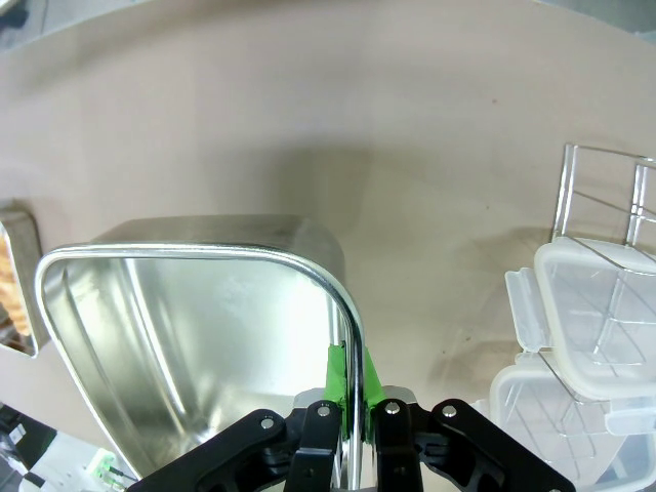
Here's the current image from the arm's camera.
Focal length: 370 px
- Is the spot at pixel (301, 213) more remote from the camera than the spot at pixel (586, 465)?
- No.
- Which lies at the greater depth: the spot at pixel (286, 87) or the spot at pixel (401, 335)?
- The spot at pixel (401, 335) is the farther one.
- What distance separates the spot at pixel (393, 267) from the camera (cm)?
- The depth is 30.8 cm.
